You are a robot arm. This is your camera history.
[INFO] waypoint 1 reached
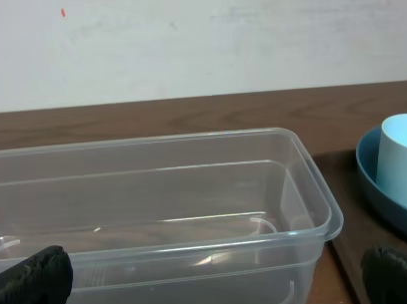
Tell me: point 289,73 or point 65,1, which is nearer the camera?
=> point 65,1
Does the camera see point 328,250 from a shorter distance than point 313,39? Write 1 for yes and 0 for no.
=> 1
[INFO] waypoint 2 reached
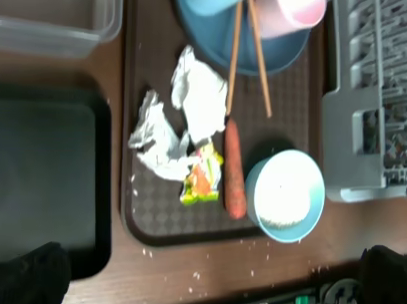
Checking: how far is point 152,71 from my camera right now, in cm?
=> 39.1
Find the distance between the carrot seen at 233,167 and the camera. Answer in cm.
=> 41.3
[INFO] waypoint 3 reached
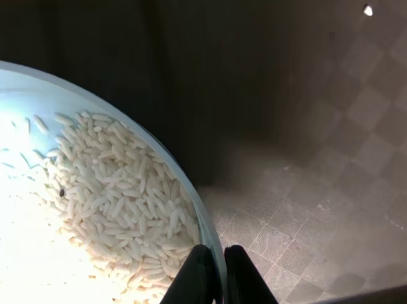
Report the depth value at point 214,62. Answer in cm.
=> 11.1
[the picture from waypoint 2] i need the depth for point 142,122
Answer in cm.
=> 36.6
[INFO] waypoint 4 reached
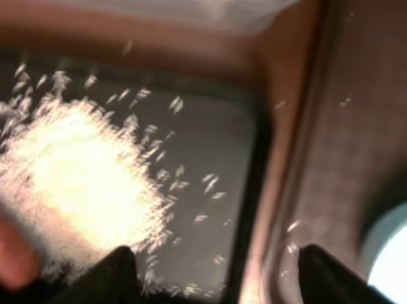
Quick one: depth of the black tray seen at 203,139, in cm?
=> 24.4
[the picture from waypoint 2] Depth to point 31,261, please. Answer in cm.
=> 8.1
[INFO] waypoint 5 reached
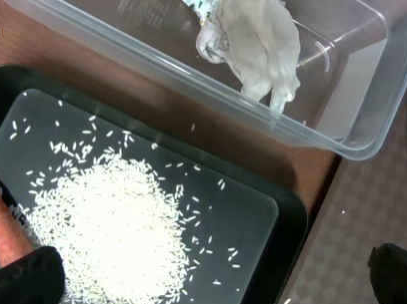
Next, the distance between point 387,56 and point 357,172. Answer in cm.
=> 11.8
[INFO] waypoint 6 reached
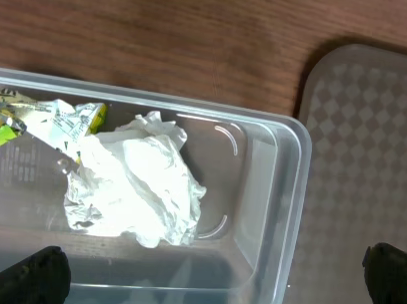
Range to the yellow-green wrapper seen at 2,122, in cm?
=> 21.2
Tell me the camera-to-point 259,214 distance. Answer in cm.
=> 23.4
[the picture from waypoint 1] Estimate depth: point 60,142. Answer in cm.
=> 50.1
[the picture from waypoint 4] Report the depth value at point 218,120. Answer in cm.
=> 24.2
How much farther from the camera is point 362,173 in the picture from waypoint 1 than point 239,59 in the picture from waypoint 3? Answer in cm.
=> 20.3
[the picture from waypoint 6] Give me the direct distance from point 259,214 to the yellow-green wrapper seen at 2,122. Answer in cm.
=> 18.3
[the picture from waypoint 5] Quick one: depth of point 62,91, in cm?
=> 26.7
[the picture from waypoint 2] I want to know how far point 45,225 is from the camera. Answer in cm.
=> 33.7
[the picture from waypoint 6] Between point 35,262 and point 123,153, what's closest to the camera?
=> point 35,262
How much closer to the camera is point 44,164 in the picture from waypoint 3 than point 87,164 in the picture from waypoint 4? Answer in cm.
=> 14.0
